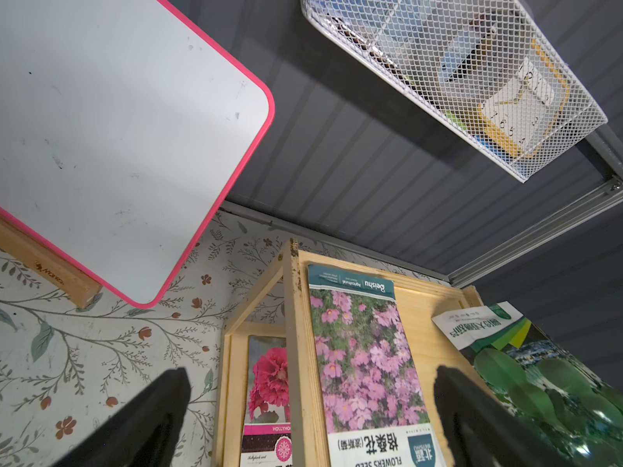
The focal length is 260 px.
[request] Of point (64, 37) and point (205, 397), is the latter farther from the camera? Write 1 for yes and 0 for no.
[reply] 1
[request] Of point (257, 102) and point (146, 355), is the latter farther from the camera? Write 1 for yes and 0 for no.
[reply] 1
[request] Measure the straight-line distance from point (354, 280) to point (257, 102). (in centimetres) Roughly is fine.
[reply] 19 centimeters
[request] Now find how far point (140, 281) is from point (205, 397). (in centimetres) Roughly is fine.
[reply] 16 centimeters
